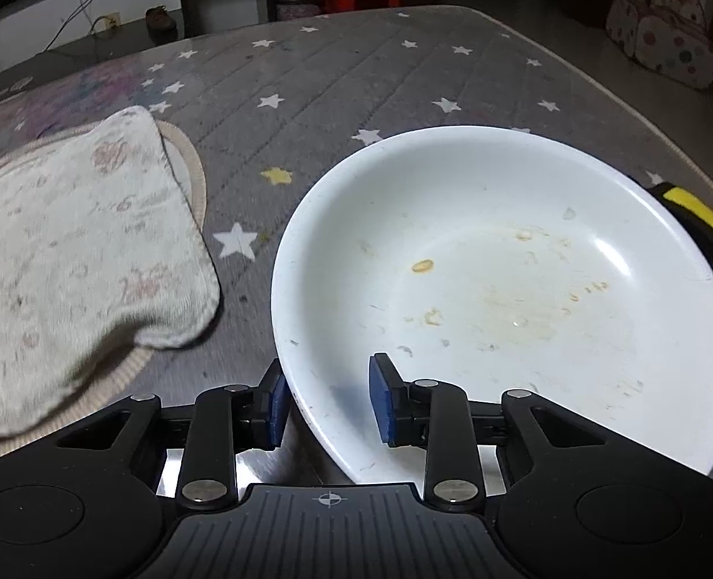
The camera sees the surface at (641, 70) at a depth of 7.1 ft.
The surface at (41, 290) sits 0.7 ft from the camera.
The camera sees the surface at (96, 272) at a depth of 0.7 ft.
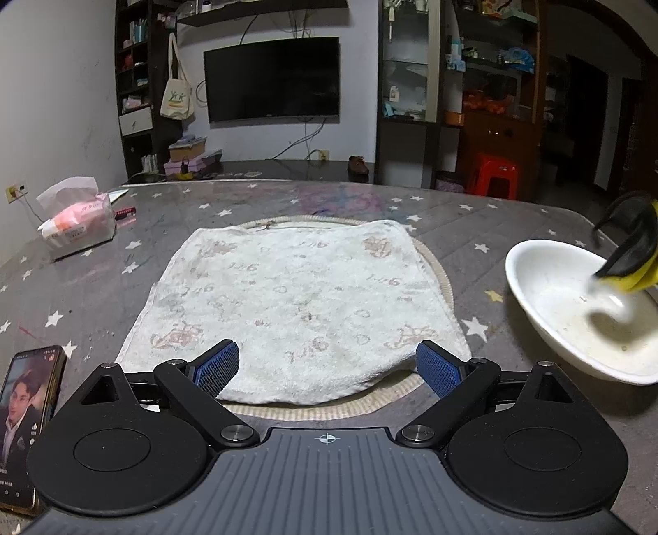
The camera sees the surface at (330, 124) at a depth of 7.0 ft.
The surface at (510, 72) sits 6.0 ft from the camera.
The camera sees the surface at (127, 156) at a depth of 6.7 ft.
